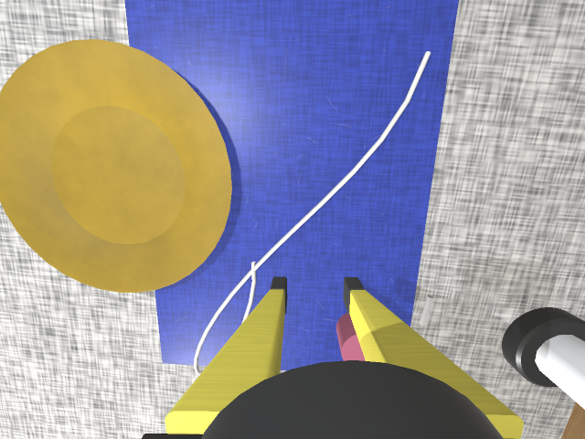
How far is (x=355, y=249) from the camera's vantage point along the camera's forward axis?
271mm

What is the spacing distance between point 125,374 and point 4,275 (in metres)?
0.195

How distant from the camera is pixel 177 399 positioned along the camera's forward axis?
331mm

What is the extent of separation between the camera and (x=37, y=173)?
0.855 ft

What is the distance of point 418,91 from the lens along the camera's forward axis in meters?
0.235

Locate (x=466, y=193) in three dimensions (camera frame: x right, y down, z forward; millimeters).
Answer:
(184, -28, 256)

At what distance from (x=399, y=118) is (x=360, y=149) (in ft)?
0.155

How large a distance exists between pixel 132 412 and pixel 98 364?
8.5 cm

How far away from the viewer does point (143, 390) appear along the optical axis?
33.0 centimetres

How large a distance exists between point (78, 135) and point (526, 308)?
20.96 inches

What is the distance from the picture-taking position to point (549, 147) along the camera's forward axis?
0.243m

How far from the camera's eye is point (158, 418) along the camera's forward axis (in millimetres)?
339

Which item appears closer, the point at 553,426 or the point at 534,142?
the point at 534,142

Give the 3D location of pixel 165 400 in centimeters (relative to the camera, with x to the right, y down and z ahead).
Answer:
(-17.4, 24.8, 33.2)

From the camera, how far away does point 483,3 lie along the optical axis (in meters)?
0.220

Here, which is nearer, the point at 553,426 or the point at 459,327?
the point at 459,327

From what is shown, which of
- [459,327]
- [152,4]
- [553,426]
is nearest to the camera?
[152,4]

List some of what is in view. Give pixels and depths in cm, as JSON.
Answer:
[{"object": "plate", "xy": [111, 166], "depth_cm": 25.9}]
